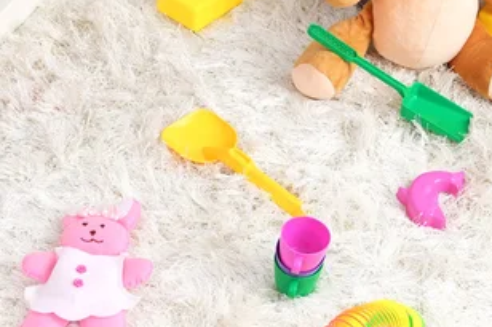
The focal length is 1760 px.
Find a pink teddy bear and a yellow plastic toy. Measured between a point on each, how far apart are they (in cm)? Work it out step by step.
Pink teddy bear: pixel (85, 281), depth ≈ 195.7 cm
Yellow plastic toy: pixel (224, 149), depth ≈ 212.7 cm
Difference across the image ≈ 20.5 cm
Depth difference = 212.7 − 195.7 = 17.0 cm
Total distance = √(difference across the image² + depth difference²) = √(20.5² + 17.0²) = 26.6 cm
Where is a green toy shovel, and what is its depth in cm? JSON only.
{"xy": [411, 94], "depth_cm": 219.1}
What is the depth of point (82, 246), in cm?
200.8
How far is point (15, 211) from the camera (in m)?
2.08
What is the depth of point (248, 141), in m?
2.18
